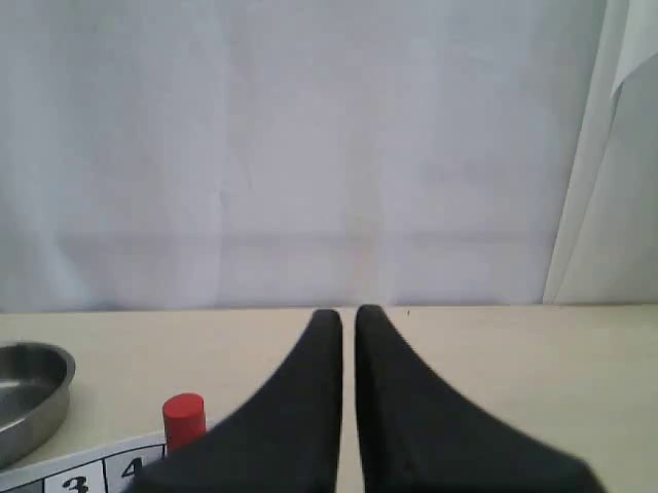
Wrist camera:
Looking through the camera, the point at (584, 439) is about 469 millimetres away.
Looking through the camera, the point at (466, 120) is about 665 millimetres away.
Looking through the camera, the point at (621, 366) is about 591 millimetres away.
